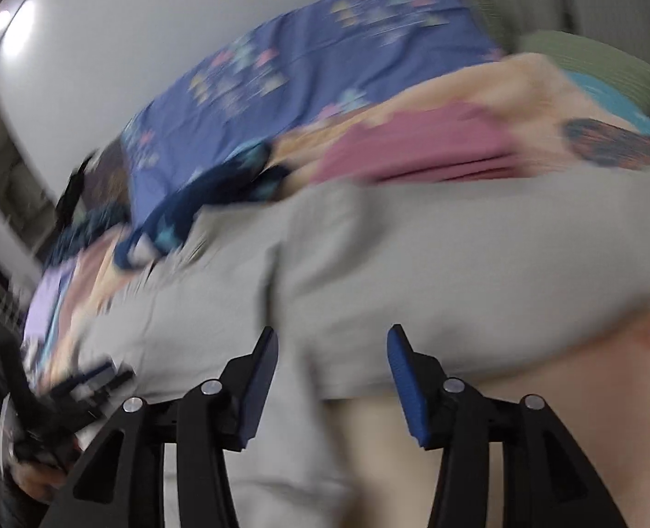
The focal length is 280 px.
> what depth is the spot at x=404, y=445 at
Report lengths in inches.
About 4.4 inches.
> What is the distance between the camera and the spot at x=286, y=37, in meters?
Close to 0.730 meters.
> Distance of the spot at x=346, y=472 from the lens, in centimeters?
Roughly 11.0 centimeters.
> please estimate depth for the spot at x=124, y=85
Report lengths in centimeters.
Maybe 85.9 centimeters.
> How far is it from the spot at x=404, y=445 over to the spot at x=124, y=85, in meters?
I'd say 1.520 meters.
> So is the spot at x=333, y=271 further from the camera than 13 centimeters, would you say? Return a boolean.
true
